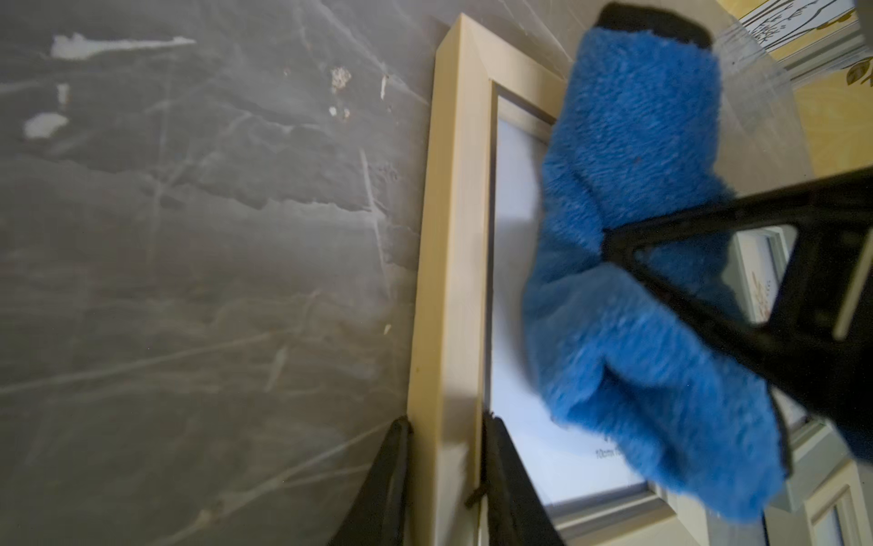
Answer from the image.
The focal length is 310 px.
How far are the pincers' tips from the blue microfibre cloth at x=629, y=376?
6.2cm
